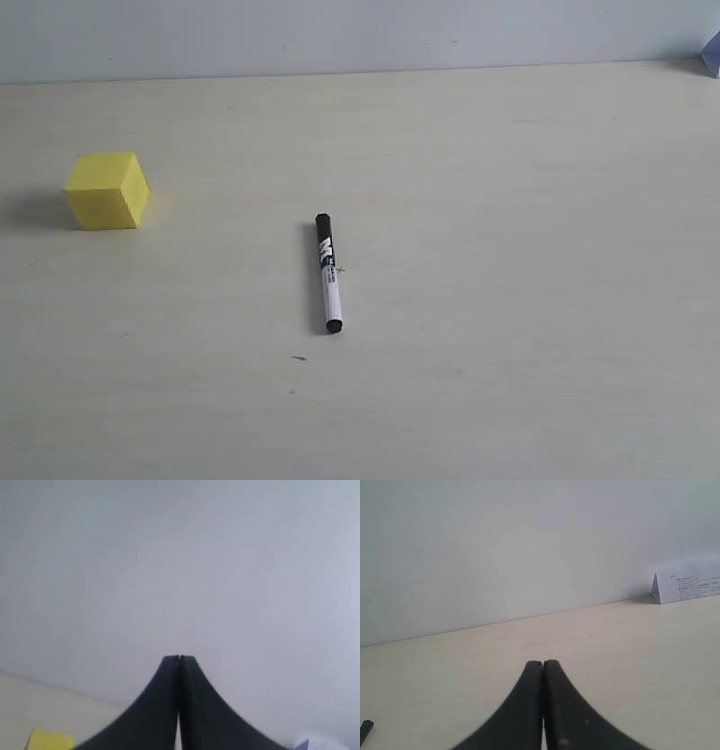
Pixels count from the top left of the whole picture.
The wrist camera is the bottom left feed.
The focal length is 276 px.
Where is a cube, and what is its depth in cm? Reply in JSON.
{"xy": [49, 741], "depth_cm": 39.7}
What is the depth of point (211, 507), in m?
0.621
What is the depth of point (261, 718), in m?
0.797
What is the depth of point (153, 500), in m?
0.598
